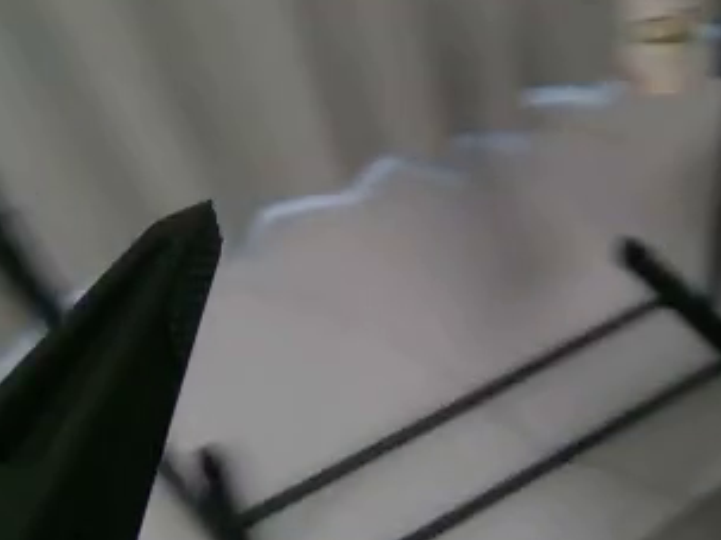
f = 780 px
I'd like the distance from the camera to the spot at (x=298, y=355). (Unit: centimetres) Maybe 123.1 centimetres.
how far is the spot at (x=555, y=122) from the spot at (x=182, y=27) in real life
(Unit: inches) ~28.7 inches
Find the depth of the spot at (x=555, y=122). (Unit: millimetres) The camera is 1499 millimetres from the spot at (x=555, y=122).
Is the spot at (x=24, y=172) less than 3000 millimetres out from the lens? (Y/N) Y
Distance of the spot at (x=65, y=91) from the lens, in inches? That's 46.7 inches.
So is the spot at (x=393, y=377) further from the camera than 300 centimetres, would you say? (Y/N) N
